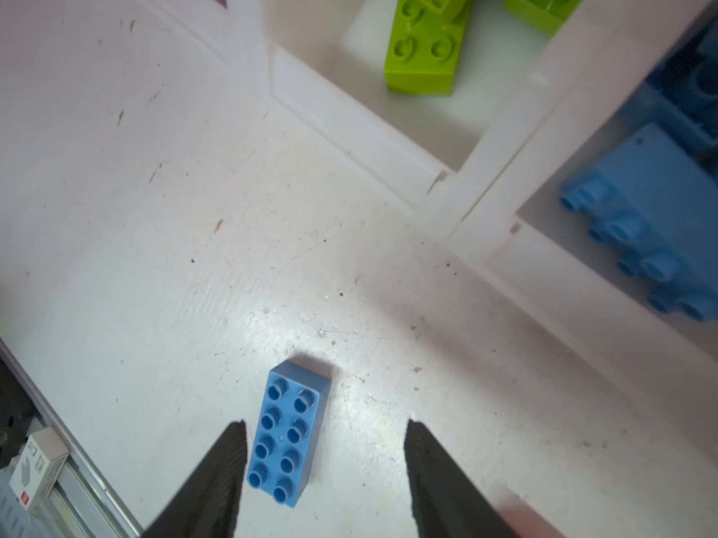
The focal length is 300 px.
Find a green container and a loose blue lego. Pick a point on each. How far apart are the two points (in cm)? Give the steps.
Green container: pixel (350, 125), depth ≈ 12.7 cm
Loose blue lego: pixel (288, 432), depth ≈ 15.8 cm
Gap in the image plane ≈ 14.0 cm
Depth gap = 15.8 - 12.7 = 3.1 cm
Straight-line distance = sqrt(gap in the image plane^2 + depth gap^2) = sqrt(14.0^2 + 3.1^2) = 14.3 cm
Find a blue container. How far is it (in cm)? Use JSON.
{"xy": [584, 302], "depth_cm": 9.9}
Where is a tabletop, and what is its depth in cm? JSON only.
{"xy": [139, 233], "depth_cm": 22.6}
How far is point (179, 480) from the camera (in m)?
0.214
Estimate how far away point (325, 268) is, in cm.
17.5
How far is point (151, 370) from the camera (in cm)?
22.3
